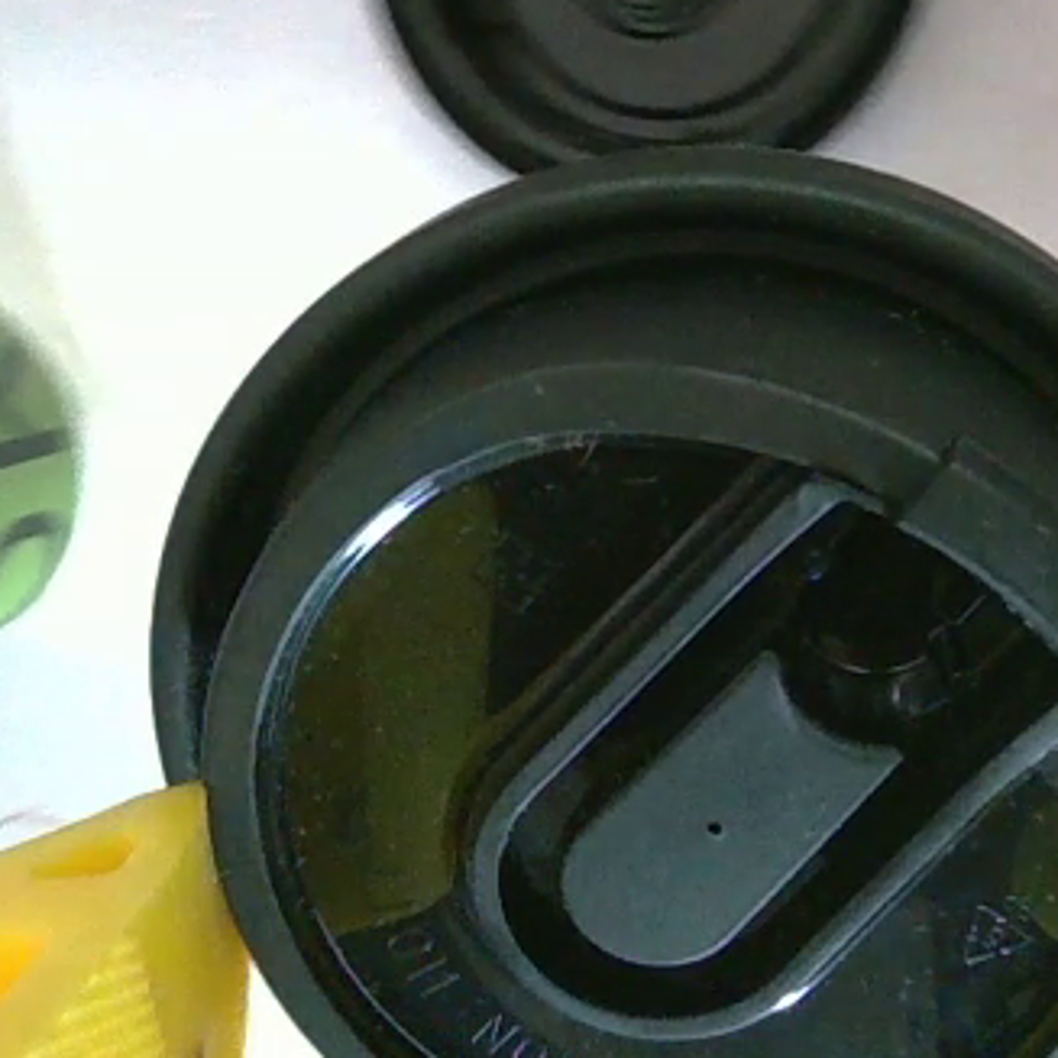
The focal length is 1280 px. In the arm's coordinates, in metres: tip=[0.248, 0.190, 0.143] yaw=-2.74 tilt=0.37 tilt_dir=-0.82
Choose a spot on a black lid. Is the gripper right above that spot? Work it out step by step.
Black lid: at (694, 807)
Going straight down, the gripper lands at: (704, 872)
Offset right in the image: about 0.000 m
Offset up in the image: about 0.005 m
Image right, in the arm's axes = (cos(yaw), sin(yaw)) = (cos(-2.74), sin(-2.74)) = (-0.920, -0.391)
Image up, in the arm's axes = (-sin(yaw), cos(yaw)) = (0.391, -0.920)
Move = offset right * image right + offset up * image up = 0.000 * (-0.920, -0.391) + 0.005 * (0.391, -0.920) = (0.002, -0.005) m
New position = tip + move = (0.248, 0.190) + (0.002, -0.005) = (0.250, 0.185) m
Distance to move = sqrt(0.002^2 + (-0.005)^2) = 0.005 m
Lined up (within 0.02 m)? 0.005 < 0.02, so yes
